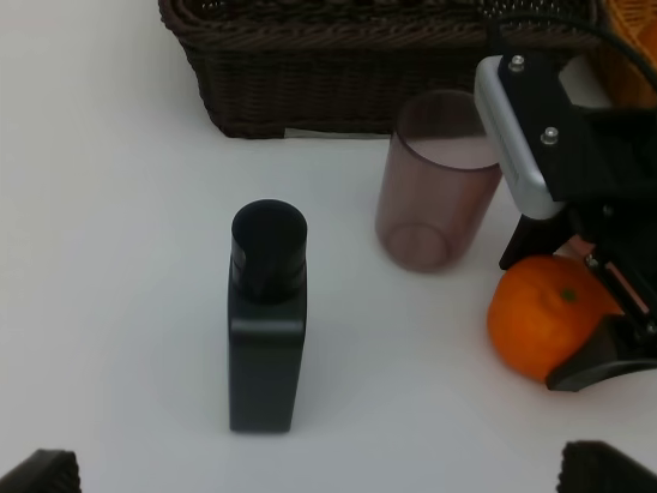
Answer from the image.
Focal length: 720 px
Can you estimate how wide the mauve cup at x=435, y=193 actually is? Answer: 63 millimeters wide.
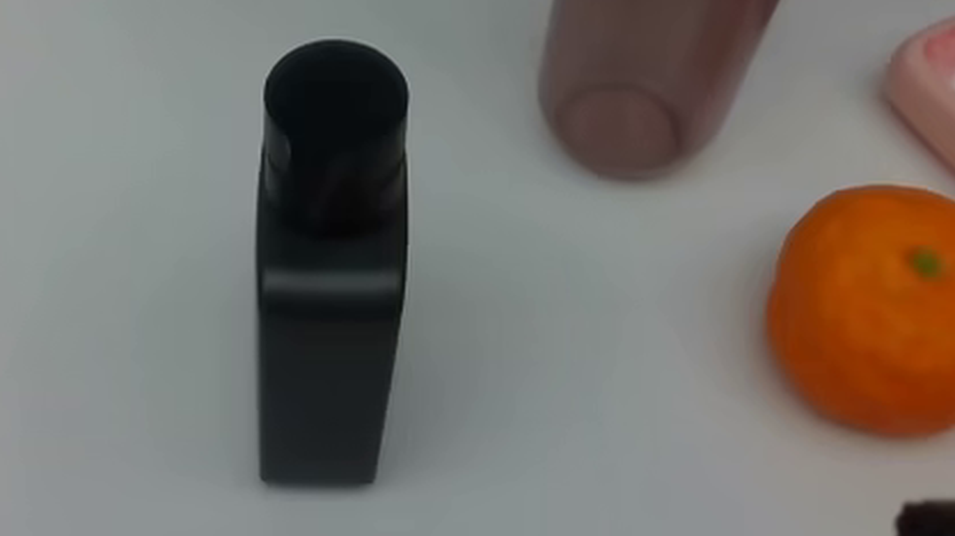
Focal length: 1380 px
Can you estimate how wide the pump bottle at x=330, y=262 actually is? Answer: 32 millimeters wide.
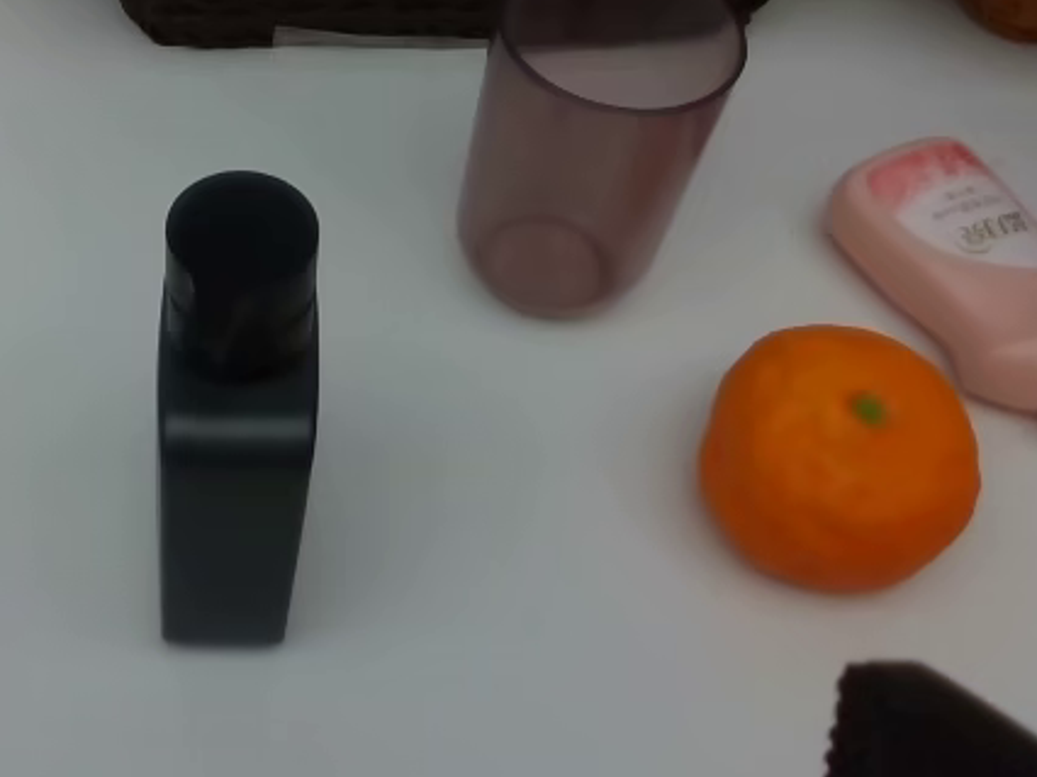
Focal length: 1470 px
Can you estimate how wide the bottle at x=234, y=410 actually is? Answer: 33 millimeters wide.
